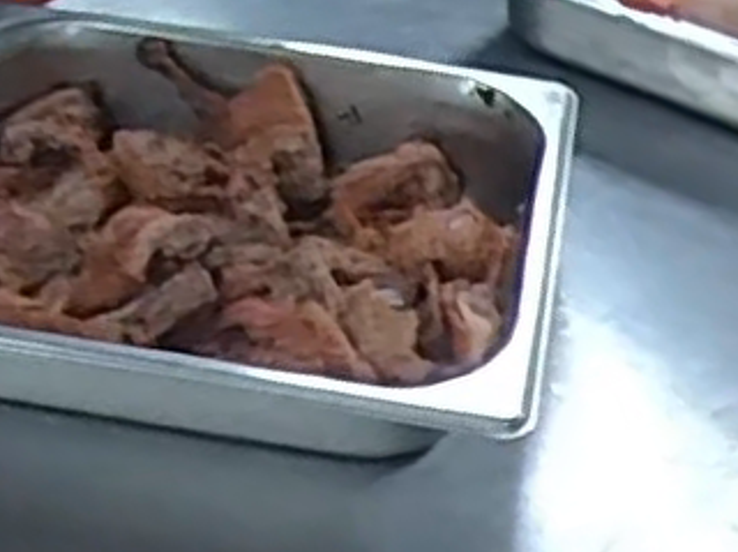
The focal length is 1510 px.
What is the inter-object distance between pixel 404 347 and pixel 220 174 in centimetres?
12.5

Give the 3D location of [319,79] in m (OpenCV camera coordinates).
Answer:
(-0.025, -0.100, 0.780)

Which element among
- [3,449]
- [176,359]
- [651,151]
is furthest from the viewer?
[651,151]

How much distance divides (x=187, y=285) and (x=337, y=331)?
6.8cm

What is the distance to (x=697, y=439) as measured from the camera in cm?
67.1

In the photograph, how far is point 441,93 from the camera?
0.778 metres

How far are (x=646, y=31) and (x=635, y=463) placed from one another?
0.932ft

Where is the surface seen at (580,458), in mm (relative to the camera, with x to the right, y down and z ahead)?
(92, 80, 656)

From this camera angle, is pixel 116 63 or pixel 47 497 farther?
pixel 116 63

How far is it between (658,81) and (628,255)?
142 millimetres

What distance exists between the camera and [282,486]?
2.101 feet

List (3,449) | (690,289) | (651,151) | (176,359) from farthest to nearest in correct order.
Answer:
(651,151) > (690,289) > (3,449) > (176,359)

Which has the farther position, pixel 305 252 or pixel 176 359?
pixel 305 252

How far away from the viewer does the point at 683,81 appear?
855 millimetres

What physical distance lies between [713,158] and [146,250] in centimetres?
35.3

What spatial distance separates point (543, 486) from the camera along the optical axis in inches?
25.12

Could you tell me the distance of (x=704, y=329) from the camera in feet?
2.403

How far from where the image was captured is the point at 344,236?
748 millimetres

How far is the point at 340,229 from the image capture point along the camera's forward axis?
74.9cm

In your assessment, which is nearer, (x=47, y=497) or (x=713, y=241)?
(x=47, y=497)

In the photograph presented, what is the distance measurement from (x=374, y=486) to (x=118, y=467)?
110 mm

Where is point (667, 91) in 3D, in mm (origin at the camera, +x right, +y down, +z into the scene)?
(170, -105, 865)

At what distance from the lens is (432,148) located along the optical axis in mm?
769
